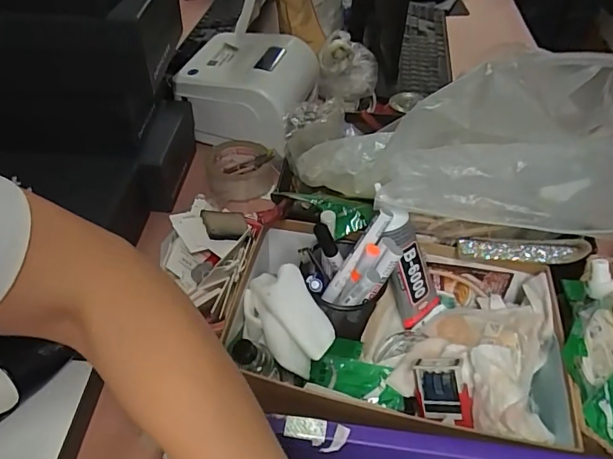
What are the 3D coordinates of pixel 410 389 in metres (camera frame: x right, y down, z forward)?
(0.095, 0.148, 0.438)

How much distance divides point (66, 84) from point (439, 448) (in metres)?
0.519

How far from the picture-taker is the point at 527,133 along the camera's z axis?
1.386 ft

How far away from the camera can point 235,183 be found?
675mm

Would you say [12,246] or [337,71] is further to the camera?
[337,71]

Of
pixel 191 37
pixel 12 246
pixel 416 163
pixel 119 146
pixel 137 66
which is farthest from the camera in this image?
pixel 191 37

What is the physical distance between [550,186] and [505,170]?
0.159 feet

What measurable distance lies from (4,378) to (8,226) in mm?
283

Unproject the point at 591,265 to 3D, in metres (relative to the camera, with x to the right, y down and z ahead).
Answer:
(0.278, 0.035, 0.480)

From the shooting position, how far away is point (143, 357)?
0.252m

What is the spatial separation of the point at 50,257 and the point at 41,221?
21mm

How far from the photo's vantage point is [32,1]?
1.437ft

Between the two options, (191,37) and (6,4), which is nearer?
(6,4)

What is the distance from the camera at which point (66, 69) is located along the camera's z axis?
498 millimetres

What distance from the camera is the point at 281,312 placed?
16.86 inches

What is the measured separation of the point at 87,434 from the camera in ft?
1.431

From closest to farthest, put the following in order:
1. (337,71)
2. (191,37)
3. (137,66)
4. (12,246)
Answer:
(12,246)
(137,66)
(337,71)
(191,37)

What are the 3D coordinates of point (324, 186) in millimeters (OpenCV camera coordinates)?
(20, -50, 545)

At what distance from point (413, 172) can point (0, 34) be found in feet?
1.486

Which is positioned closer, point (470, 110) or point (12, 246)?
point (12, 246)

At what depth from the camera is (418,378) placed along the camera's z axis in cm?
43.3

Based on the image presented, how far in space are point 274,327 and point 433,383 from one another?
15.2 centimetres

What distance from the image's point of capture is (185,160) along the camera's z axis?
699 millimetres
